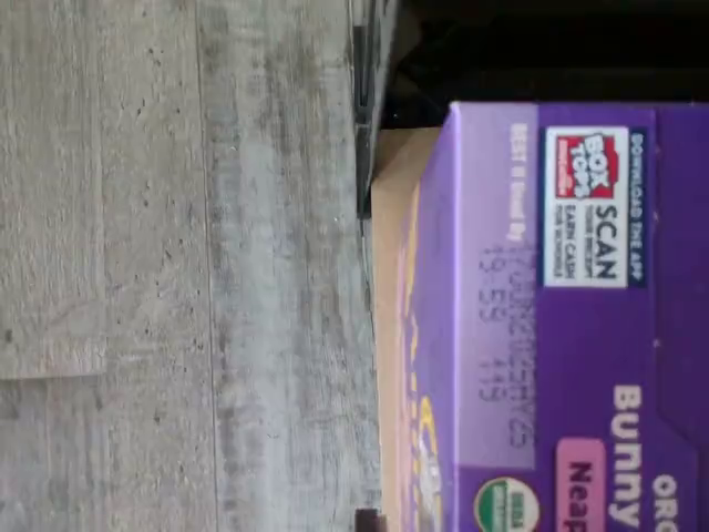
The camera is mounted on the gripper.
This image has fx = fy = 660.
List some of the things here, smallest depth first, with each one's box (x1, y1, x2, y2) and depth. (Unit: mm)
1. purple snack box: [398, 104, 709, 532]; 103 mm
2. black plastic crate: [354, 0, 709, 216]; 246 mm

